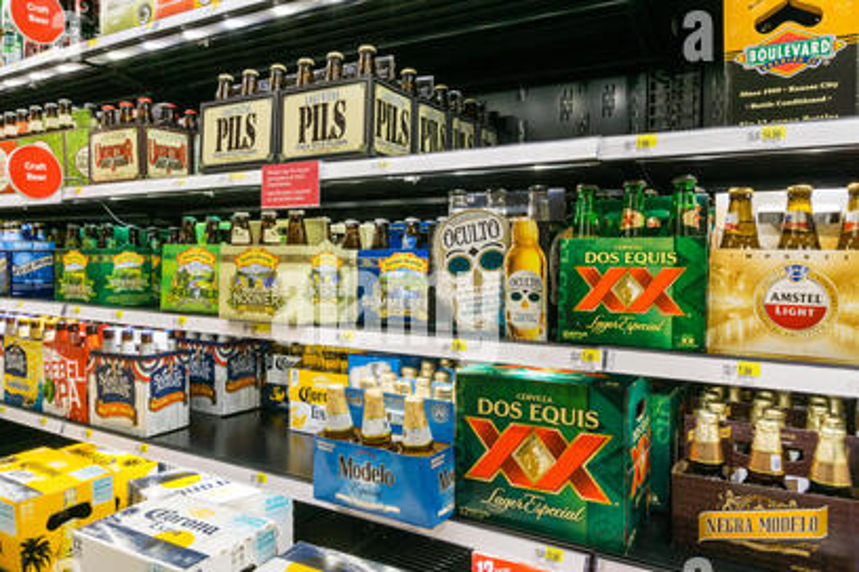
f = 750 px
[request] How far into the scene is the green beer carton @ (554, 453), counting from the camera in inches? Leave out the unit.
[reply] 38.2
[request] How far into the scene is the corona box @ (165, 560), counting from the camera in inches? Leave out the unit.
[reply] 45.3
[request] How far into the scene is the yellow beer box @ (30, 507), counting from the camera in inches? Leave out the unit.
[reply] 55.9
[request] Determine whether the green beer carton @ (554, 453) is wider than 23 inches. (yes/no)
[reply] no
